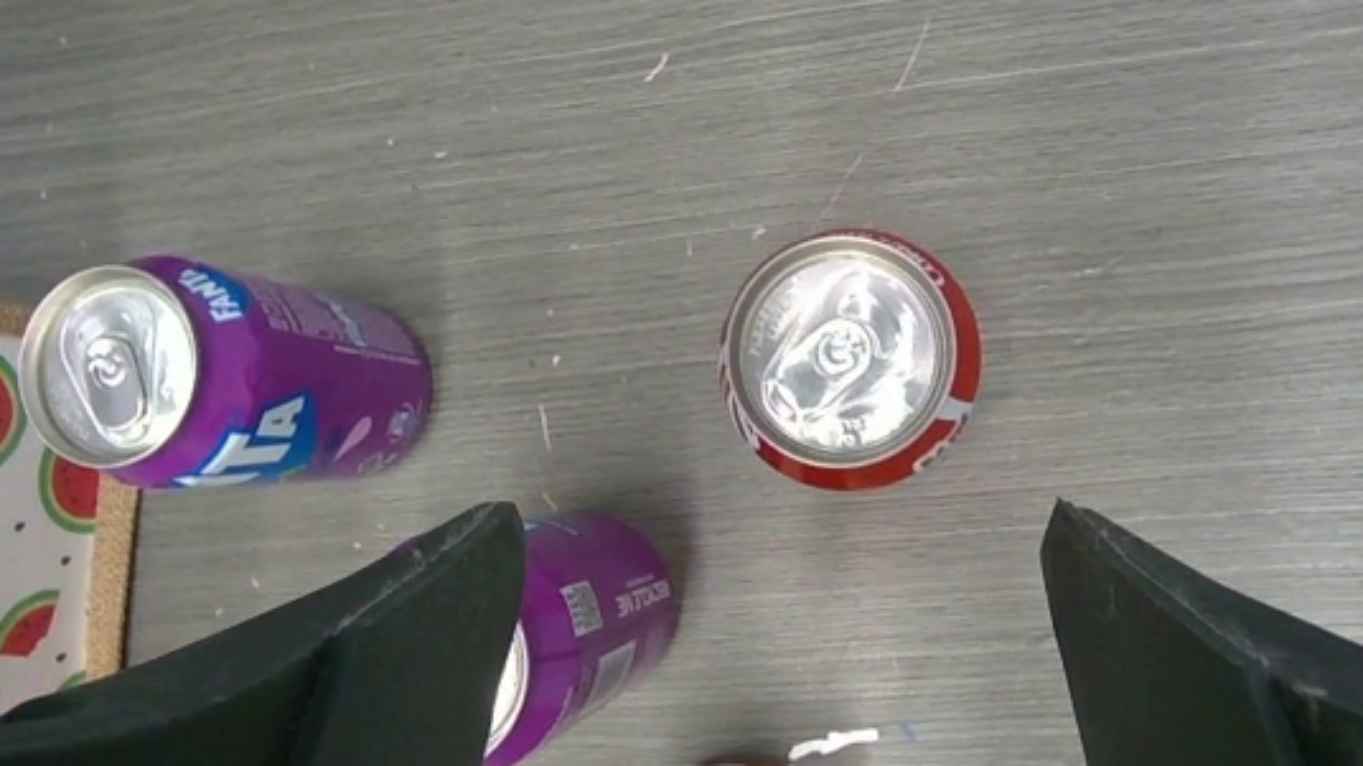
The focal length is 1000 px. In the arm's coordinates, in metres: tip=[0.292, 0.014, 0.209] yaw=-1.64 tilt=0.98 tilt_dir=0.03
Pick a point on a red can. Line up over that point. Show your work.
Red can: at (850, 355)
Where the gripper would land: (875, 515)
Error right in the image ≈ 0.003 m
Error up in the image ≈ 0.038 m
Image right, in the arm's axes = (cos(yaw), sin(yaw)) = (cos(-1.64), sin(-1.64)) = (-0.069, -0.998)
Image up, in the arm's axes = (-sin(yaw), cos(yaw)) = (0.998, -0.069)
Move = error right × image right + error up × image up = 0.003 × (-0.069, -0.998) + 0.038 × (0.998, -0.069) = (0.038, -0.006) m
Target = tip + move = (0.292, 0.014) + (0.038, -0.006) = (0.330, 0.008) m
Distance to move = √(0.038² + (-0.006)²) = 0.038 m
Lined up before moving (within 0.02 m)? 0.038 ≥ 0.02, so no
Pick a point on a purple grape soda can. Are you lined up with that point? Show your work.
Purple grape soda can: at (166, 370)
Where the gripper would land: (875, 515)
Error right in the image ≈ -0.178 m
Error up in the image ≈ 0.039 m
Image right, in the arm's axes = (cos(yaw), sin(yaw)) = (cos(-1.64), sin(-1.64)) = (-0.069, -0.998)
Image up, in the arm's axes = (-sin(yaw), cos(yaw)) = (0.998, -0.069)
Move = error right × image right + error up × image up = -0.178 × (-0.069, -0.998) + 0.039 × (0.998, -0.069) = (0.051, 0.175) m
Target = tip + move = (0.292, 0.014) + (0.051, 0.175) = (0.343, 0.189) m
Distance to move = √(0.051² + 0.175²) = 0.182 m
Lined up (within 0.02 m)? 0.182 ≥ 0.02, so no
